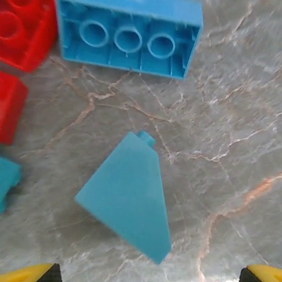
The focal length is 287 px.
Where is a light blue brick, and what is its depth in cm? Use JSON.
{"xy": [129, 34], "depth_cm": 13.8}
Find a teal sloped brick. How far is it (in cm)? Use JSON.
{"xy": [125, 197], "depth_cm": 12.4}
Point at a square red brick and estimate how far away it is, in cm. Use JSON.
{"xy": [9, 27], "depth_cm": 12.9}
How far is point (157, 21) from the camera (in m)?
0.131
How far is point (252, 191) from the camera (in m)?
0.164
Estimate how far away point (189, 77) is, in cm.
16.0
